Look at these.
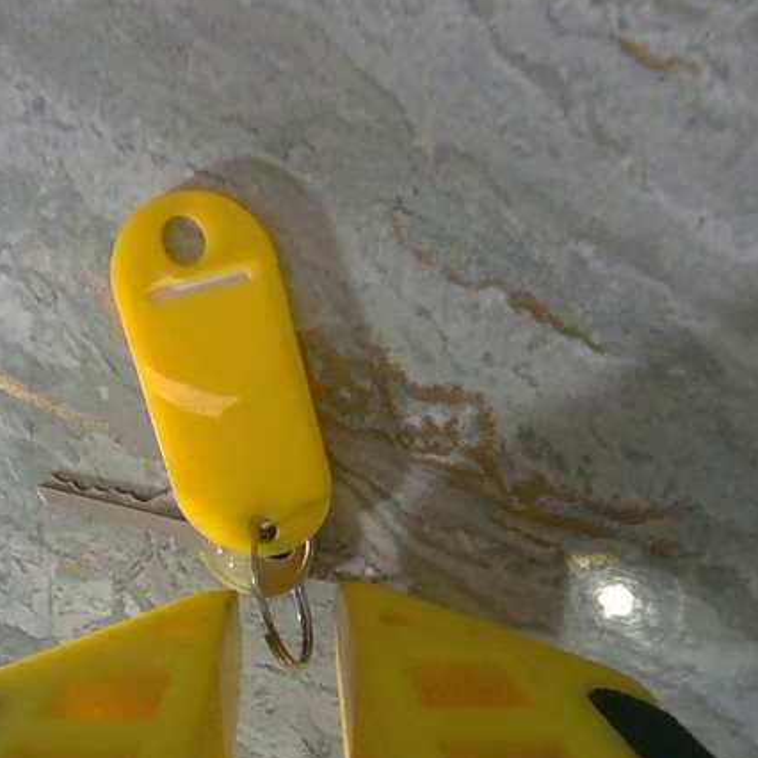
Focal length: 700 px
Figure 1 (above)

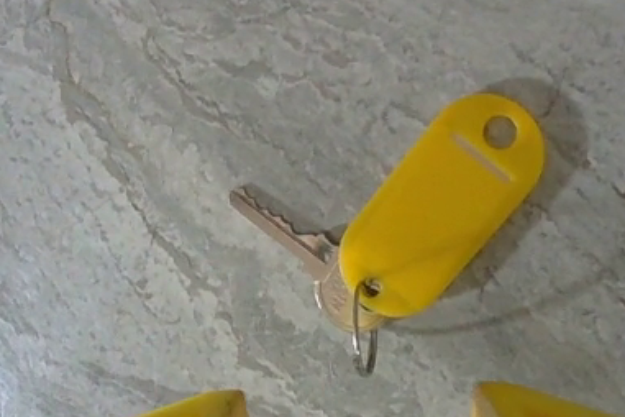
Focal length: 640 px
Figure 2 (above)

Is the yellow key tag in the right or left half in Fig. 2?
right
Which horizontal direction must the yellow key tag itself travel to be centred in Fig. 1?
right
